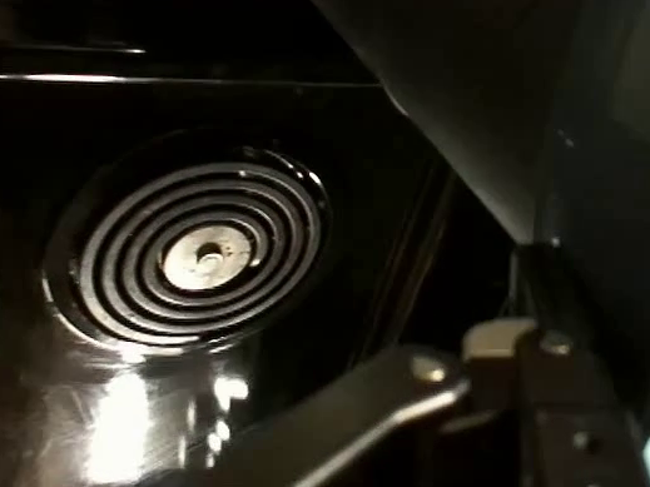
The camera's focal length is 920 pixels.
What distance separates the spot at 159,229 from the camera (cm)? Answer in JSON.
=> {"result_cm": 55.3}
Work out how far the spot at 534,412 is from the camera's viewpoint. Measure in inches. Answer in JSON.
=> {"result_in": 4.0}
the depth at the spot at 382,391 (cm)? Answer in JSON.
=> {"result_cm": 11.6}
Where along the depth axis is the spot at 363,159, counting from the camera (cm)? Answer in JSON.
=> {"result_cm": 58.0}
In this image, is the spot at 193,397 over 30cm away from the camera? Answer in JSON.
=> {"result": true}
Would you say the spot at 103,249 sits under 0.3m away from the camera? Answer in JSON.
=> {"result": false}
